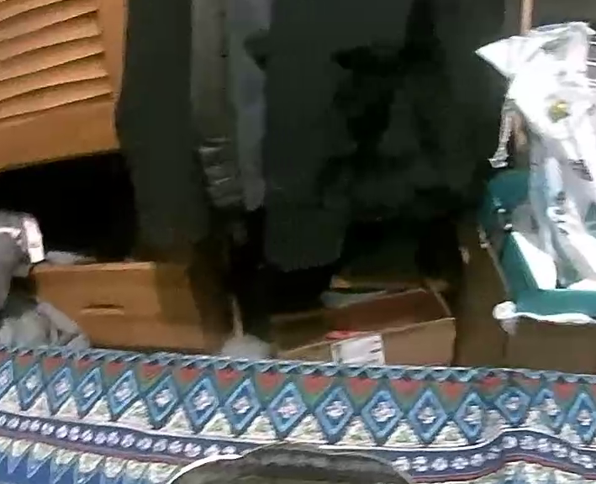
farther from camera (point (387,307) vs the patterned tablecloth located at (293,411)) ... point (387,307)
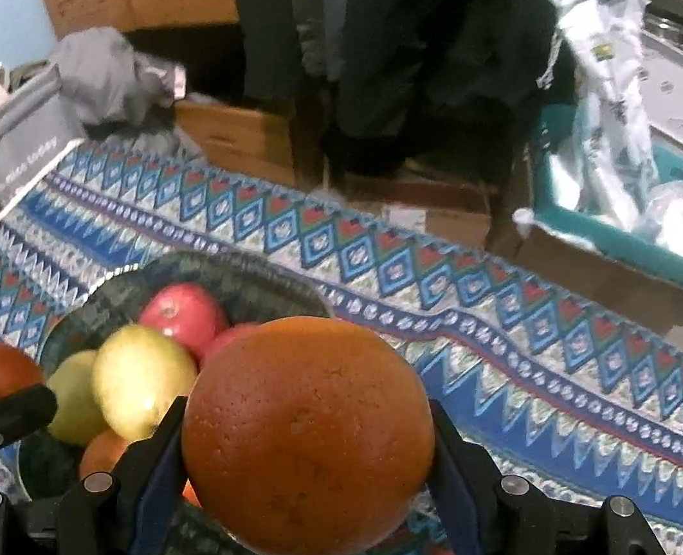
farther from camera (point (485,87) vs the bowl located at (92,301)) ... point (485,87)
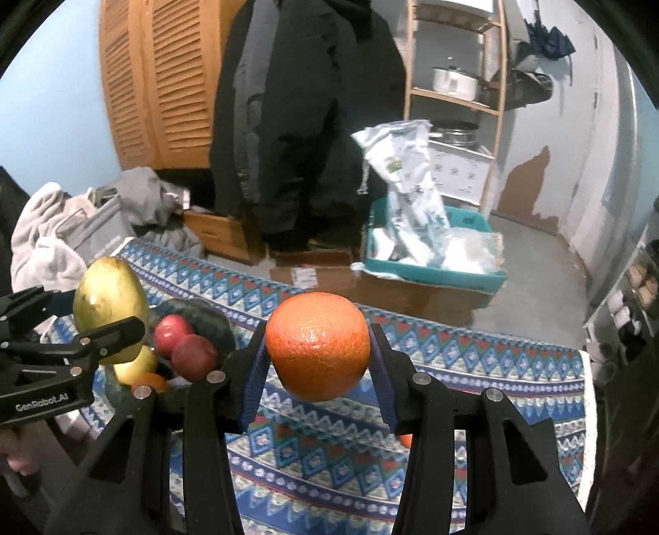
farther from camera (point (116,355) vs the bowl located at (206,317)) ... the bowl located at (206,317)
